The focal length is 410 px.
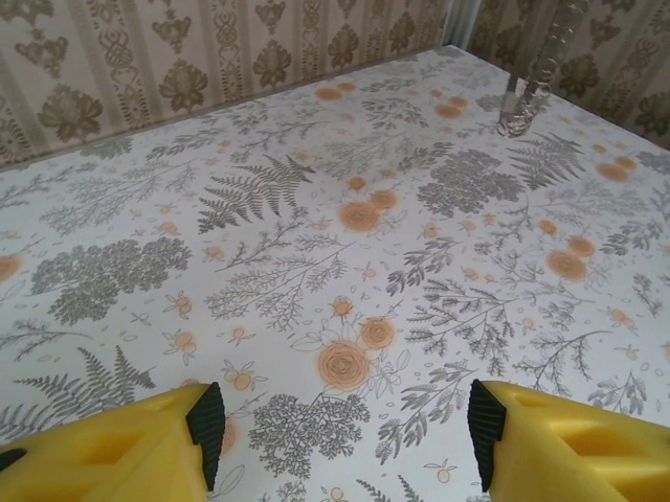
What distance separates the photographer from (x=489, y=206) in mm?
471

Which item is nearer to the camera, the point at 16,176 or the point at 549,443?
the point at 549,443

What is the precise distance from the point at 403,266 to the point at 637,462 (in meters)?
0.34

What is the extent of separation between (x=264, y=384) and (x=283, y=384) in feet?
0.05

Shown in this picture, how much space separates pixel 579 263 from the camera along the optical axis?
0.42 meters

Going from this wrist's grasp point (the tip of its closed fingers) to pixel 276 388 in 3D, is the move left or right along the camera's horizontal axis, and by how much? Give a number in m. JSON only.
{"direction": "left", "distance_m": 0.048}

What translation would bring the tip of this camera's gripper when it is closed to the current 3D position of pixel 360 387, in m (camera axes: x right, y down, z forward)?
(0.015, 0.069, 0.217)

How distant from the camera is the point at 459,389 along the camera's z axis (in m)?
0.32

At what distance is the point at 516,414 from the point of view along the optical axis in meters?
0.07

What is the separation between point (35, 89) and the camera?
1.457ft

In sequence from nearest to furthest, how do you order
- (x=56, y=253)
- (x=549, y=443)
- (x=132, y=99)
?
(x=549, y=443) → (x=56, y=253) → (x=132, y=99)

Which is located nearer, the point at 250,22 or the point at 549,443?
the point at 549,443

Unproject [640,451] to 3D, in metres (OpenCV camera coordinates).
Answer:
(0.046, 0.030, 0.061)

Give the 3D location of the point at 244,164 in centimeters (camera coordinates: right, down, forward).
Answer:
(-11.1, -10.3, 48.2)

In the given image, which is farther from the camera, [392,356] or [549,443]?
[392,356]

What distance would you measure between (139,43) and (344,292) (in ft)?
1.28

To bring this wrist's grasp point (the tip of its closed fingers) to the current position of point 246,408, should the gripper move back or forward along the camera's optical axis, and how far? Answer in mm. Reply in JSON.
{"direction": "forward", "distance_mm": 199}

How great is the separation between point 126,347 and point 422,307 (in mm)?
247

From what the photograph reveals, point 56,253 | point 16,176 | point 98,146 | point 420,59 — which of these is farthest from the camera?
point 420,59

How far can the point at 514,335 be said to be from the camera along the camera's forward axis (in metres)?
0.35

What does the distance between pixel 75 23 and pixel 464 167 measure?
0.47 metres

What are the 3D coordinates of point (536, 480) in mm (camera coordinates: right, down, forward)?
(31, 36, 64)

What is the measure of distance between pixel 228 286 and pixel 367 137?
0.958 ft

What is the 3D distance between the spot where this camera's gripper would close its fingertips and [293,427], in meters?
0.22

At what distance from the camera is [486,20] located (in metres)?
0.78

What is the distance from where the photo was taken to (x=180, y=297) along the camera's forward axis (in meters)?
0.35

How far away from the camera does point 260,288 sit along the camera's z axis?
365 mm
